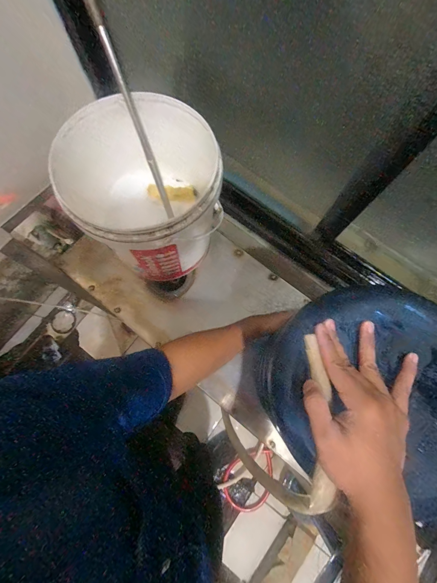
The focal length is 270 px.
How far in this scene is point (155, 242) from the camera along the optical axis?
1.560 ft

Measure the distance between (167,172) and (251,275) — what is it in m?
0.347

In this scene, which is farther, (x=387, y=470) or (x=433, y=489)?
(x=433, y=489)

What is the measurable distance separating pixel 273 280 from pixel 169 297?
28.7 cm

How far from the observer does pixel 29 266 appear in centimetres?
103.4

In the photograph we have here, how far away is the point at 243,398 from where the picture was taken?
2.167ft

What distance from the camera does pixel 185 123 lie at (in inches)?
23.77

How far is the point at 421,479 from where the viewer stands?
19.60 inches

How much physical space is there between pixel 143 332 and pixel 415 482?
660 millimetres

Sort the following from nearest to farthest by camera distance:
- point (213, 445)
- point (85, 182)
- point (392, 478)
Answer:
point (392, 478) < point (85, 182) < point (213, 445)

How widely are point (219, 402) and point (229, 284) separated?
0.303 metres

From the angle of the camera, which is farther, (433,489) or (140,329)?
(140,329)

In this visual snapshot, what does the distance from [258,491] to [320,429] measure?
1186 millimetres

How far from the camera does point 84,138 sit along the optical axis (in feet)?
1.756

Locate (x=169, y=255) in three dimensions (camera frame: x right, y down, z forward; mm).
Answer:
(-103, -76, 567)

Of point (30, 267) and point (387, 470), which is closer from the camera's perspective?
point (387, 470)

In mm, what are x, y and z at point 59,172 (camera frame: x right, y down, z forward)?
(-328, -247, 560)

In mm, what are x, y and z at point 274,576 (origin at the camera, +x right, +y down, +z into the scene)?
(221, 1116, 1061)

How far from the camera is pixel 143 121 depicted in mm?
564

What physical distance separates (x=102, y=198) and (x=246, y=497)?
130.5cm

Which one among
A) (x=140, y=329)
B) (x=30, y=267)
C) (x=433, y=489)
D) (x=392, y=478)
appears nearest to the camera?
(x=392, y=478)

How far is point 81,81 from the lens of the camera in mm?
844

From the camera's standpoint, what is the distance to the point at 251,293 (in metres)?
0.744
